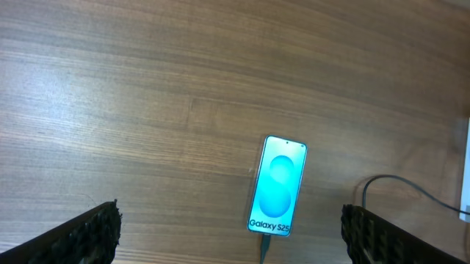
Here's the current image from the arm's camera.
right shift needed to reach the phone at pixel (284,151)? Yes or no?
Yes.
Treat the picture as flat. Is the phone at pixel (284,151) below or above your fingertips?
The phone at pixel (284,151) appears above the fingertips in the picture.
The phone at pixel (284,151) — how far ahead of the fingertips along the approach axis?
Still 9.8 in.
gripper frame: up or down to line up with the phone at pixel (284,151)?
It's down.
